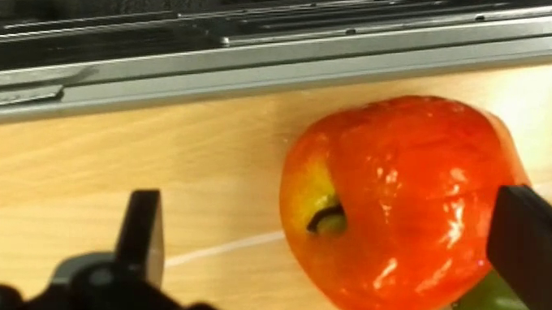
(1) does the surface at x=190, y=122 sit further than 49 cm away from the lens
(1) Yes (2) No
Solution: 2
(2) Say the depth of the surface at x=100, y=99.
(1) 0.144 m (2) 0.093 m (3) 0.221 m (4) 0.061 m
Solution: 3
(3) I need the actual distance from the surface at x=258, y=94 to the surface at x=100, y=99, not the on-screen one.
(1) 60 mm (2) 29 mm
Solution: 1
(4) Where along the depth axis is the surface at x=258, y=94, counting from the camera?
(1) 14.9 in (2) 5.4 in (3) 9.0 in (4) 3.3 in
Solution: 3
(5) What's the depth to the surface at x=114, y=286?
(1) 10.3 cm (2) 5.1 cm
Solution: 1
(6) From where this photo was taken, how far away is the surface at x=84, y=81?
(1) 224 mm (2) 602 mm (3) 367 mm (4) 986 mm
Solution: 1
